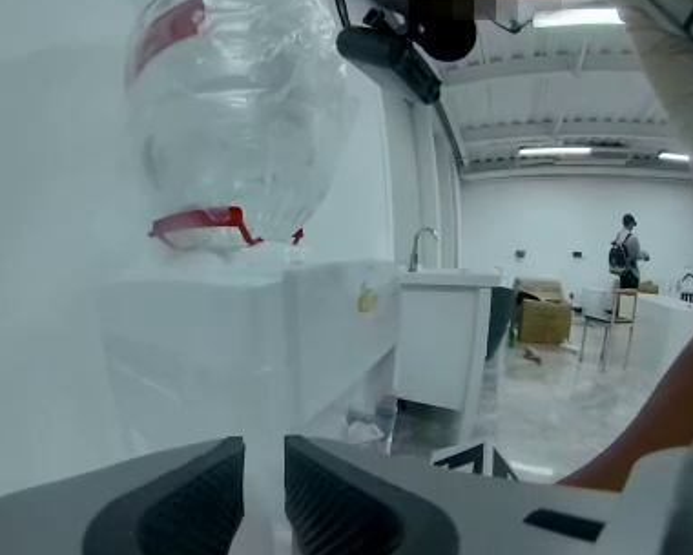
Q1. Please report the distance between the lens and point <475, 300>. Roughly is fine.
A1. 121 centimeters

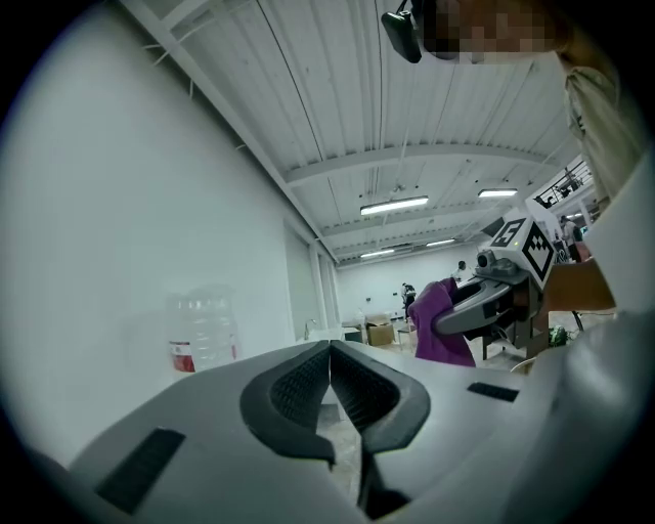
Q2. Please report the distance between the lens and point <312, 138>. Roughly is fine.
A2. 149 centimeters

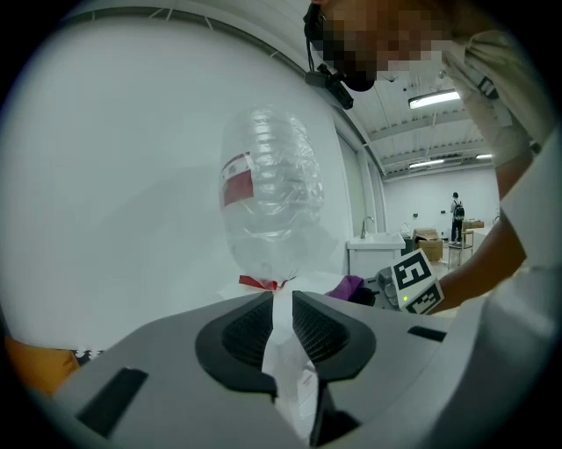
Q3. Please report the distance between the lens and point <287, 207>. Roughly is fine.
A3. 26 centimeters

